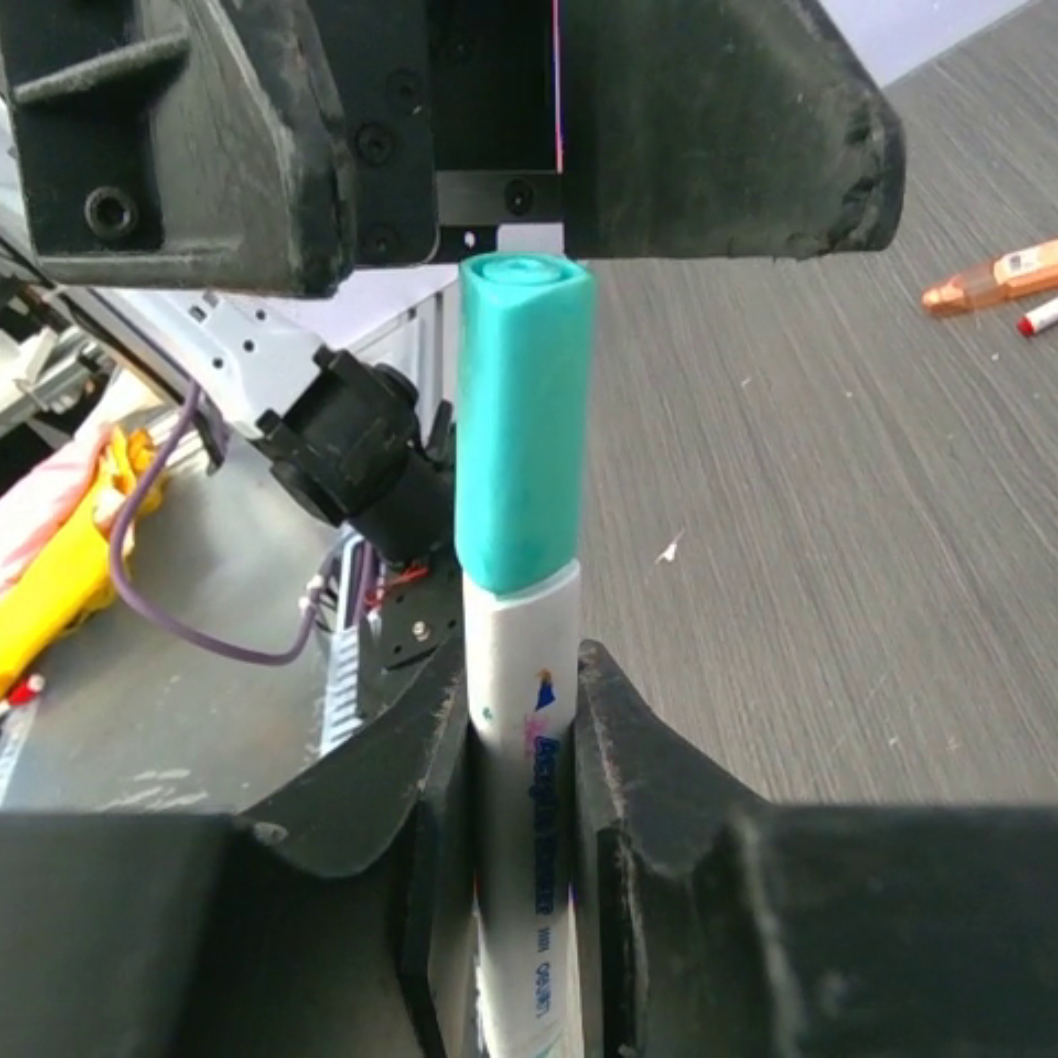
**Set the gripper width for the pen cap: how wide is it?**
~1.2 centimeters

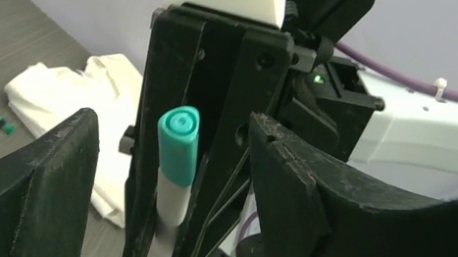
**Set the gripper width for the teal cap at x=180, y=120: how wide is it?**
~1.2 centimeters

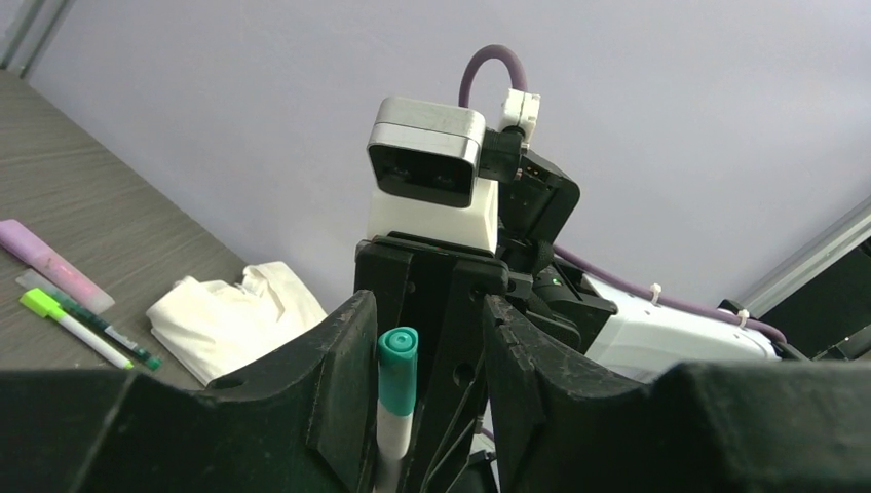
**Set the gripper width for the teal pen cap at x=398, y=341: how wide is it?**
~1.1 centimeters

